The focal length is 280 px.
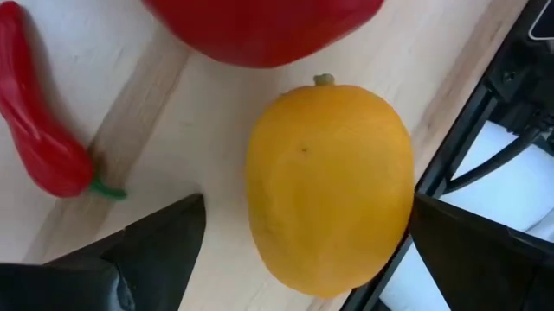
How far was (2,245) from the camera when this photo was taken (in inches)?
3.55

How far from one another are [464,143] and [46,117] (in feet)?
0.62

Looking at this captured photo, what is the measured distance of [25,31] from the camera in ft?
0.26

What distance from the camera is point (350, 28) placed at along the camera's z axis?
6.2cm

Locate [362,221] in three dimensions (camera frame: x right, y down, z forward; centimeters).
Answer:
(2.3, 1.7, 7.7)

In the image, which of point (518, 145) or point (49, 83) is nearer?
point (49, 83)

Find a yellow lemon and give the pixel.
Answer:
(329, 185)

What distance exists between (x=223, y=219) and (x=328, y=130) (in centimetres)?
6.5

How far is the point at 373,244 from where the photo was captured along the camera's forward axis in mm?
81

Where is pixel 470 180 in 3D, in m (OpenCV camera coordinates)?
(0.105, 0.012, 0.153)

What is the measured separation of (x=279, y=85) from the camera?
0.11 m

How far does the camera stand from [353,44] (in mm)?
119

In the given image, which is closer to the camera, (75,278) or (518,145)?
(75,278)

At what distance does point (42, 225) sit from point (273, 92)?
93 mm

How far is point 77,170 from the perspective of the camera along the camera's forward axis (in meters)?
0.08

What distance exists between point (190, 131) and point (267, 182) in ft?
0.14

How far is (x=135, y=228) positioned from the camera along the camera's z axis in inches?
2.95

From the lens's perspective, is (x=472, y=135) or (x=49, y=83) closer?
(x=49, y=83)
